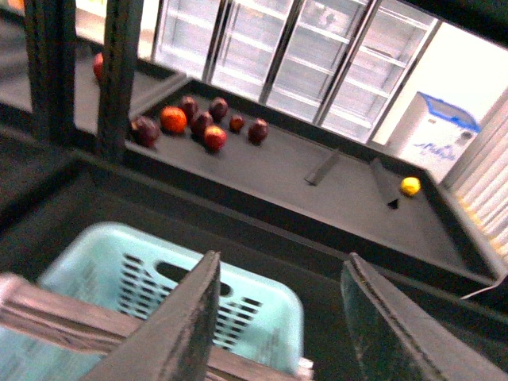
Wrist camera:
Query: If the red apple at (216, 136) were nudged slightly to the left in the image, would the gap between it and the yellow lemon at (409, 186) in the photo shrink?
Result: no
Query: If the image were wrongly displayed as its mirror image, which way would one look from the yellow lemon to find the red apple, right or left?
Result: right
